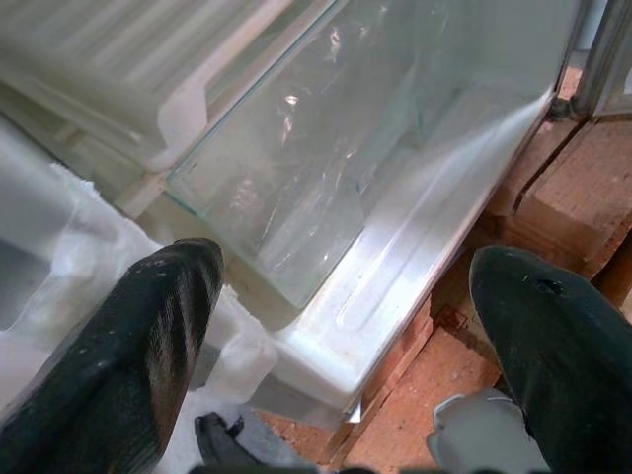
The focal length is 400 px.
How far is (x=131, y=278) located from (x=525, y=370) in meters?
0.08

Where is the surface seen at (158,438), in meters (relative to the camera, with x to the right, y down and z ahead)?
(-0.028, 0.036, 0.070)

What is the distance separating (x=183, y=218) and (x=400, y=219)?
0.23 meters

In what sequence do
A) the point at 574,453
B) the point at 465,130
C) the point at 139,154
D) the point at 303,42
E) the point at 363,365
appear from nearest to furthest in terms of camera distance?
the point at 574,453
the point at 139,154
the point at 303,42
the point at 363,365
the point at 465,130

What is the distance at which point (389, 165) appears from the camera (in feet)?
1.30

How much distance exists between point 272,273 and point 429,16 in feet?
0.82

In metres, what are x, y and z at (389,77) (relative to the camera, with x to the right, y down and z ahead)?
(0.058, -0.130, 0.326)

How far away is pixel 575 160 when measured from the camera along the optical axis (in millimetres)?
442

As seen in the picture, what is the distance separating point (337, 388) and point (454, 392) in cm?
21.7

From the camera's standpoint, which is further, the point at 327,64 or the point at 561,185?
the point at 561,185

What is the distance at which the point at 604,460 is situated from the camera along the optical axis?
6.1cm

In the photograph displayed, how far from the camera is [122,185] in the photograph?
0.585ft

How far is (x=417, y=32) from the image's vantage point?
326 millimetres

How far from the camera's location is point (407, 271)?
36.4 cm

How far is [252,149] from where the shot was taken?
0.23 metres

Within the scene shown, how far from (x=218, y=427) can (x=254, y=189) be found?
1.585 ft

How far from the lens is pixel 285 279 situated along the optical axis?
1.079 feet

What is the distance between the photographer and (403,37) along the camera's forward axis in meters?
0.31

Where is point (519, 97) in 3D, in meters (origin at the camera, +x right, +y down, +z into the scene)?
(0.220, -0.151, 0.429)

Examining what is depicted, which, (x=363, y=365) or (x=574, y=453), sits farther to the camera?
(x=363, y=365)

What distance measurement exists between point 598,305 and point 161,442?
7.9 centimetres

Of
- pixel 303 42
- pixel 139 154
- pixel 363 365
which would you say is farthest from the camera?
pixel 363 365

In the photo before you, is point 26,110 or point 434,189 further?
point 434,189
